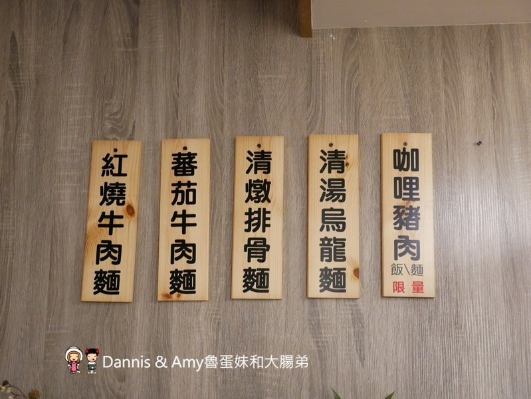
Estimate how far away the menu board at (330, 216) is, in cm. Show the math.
Edges: (334, 134), (334, 299)
Actual span ~ 31.1 cm
Apparent span = 299 - 134 = 165 px
Focal length ~ 890 px
Distance from the camera = focal length * actual span / apparent span = 890 * 31.1 / 165 = 167.8 cm
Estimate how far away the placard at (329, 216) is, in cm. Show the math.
Edges: (332, 134), (331, 298)
Actual span ~ 31.0 cm
Apparent span = sqrt((332 - 331)**2 + (298 - 134)**2) = 164 px
Distance from the camera = focal length * actual span / apparent span = 890 * 31.0 / 164 = 168.2 cm
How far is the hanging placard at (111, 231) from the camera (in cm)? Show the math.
Edges: (116, 141), (106, 302)
Actual span ~ 30.9 cm
Apparent span = sqrt((116 - 106)**2 + (302 - 141)**2) = 161 px
Distance from the camera = focal length * actual span / apparent span = 890 * 30.9 / 161 = 170.8 cm
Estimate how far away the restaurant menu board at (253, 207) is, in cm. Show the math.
Edges: (259, 136), (256, 300)
Actual span ~ 31.0 cm
Apparent span = sqrt((259 - 256)**2 + (300 - 136)**2) = 164 px
Distance from the camera = focal length * actual span / apparent span = 890 * 31.0 / 164 = 168.2 cm
